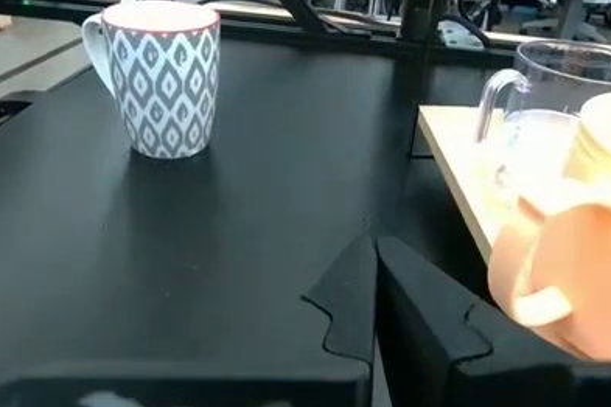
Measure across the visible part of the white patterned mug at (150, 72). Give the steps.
Real size ~ 11.9 cm
Opposite edges: (150, 0), (150, 156)
Size in pixels = 156 - 0 = 156 px
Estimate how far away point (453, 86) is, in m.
0.586
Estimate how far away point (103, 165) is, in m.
0.387
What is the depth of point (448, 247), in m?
0.329
